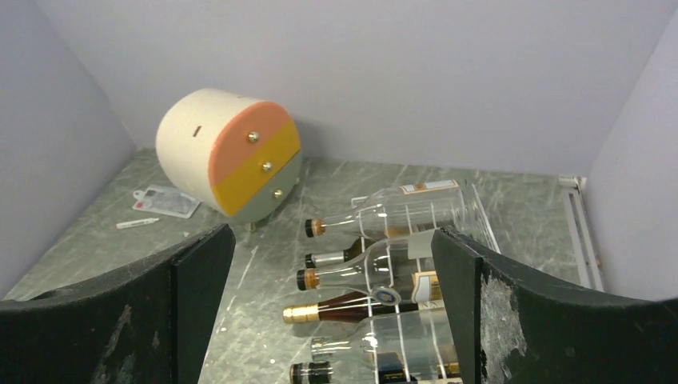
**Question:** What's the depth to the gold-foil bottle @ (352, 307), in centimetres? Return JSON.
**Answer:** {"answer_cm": 55.0}

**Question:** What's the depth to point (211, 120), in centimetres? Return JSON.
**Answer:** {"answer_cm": 60.8}

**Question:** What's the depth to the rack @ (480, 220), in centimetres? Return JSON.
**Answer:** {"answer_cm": 49.8}

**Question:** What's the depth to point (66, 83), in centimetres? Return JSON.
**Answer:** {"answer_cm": 83.5}

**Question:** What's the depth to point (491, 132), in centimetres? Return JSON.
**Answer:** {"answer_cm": 71.1}

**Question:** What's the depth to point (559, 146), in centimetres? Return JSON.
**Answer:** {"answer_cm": 69.3}

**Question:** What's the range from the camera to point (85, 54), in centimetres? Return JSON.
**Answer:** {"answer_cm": 84.2}

